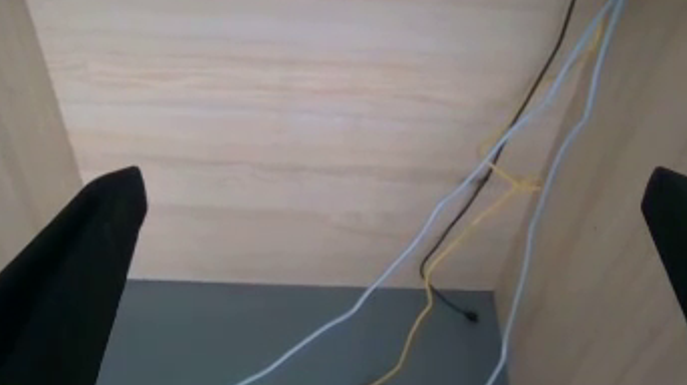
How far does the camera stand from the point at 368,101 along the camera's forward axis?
0.96 m

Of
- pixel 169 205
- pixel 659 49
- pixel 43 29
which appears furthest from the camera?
pixel 169 205

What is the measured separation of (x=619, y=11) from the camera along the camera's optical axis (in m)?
0.82

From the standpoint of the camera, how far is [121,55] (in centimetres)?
91.3

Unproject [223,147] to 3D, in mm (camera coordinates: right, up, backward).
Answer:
(-178, 66, -1029)

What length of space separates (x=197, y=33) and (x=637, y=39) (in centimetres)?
53.5

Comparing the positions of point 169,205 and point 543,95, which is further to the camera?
point 169,205

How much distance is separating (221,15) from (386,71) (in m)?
0.23

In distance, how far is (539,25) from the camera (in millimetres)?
867

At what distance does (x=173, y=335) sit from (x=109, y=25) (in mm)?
554

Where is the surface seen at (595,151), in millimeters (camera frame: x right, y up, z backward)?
(325, 51, -874)

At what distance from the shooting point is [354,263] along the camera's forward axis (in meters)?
1.22

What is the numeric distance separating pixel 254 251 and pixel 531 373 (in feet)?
1.67

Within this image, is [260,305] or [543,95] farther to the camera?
[260,305]

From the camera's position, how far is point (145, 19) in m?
0.87

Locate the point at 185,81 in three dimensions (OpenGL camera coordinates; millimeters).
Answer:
(-214, 151, -942)

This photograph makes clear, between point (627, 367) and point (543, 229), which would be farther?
point (543, 229)

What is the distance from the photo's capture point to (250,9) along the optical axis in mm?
863

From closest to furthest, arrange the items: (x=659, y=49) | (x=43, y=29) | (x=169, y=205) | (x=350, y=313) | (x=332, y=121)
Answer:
(x=659, y=49) < (x=43, y=29) < (x=332, y=121) < (x=169, y=205) < (x=350, y=313)

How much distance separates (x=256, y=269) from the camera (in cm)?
123.7

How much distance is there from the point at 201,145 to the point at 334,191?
0.718 ft

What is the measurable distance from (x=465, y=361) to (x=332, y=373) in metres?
0.23

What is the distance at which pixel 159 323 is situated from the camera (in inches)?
47.08
